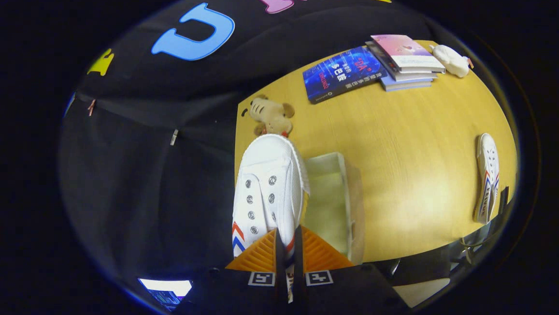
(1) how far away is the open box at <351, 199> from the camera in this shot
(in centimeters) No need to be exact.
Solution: roughly 21cm
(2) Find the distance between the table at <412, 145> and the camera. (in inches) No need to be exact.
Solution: roughly 11in
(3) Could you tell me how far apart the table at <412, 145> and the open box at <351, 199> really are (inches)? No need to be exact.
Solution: roughly 10in
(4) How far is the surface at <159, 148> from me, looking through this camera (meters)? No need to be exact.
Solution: roughly 0.74m
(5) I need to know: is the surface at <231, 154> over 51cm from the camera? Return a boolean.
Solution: true
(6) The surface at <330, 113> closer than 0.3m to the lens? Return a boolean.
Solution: false
